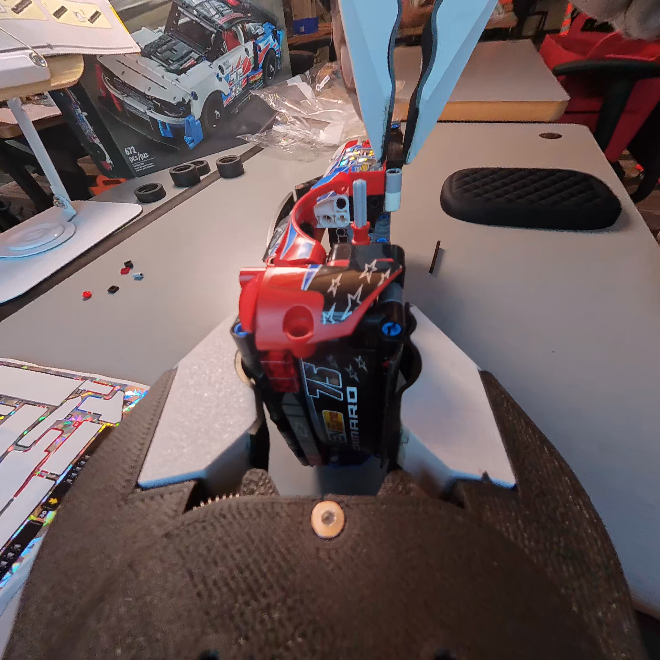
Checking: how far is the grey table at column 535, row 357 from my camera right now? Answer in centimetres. about 20.1 cm
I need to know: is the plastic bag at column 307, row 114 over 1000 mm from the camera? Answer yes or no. no
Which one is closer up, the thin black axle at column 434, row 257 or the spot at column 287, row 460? the spot at column 287, row 460
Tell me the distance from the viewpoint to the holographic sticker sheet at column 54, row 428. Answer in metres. about 0.184 m
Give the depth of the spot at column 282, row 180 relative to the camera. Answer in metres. about 0.452 m
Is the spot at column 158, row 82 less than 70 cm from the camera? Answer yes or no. yes
